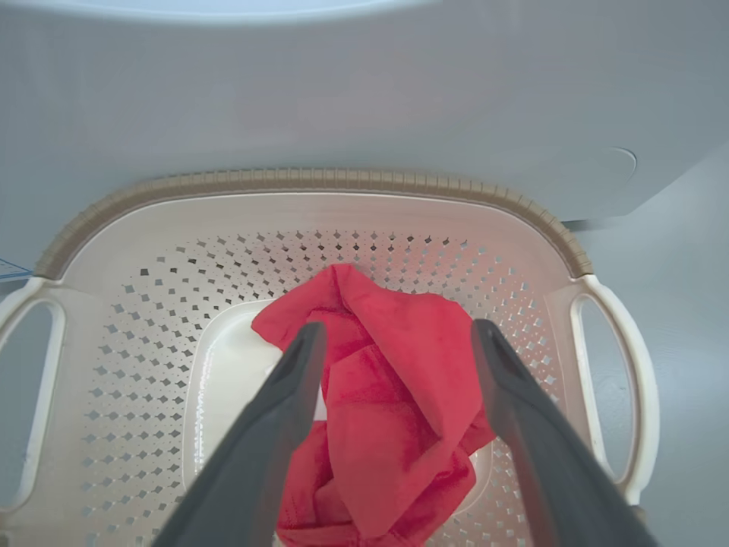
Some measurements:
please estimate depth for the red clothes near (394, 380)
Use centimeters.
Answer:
~19.0 cm.
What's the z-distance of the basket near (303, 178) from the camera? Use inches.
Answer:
~7.4 in.
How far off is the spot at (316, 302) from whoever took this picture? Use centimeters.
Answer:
~23.3 cm.
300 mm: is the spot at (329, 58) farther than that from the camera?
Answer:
No.
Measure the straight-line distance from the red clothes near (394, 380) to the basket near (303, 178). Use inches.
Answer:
~4.4 in.
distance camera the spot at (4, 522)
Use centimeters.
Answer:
~15.9 cm.
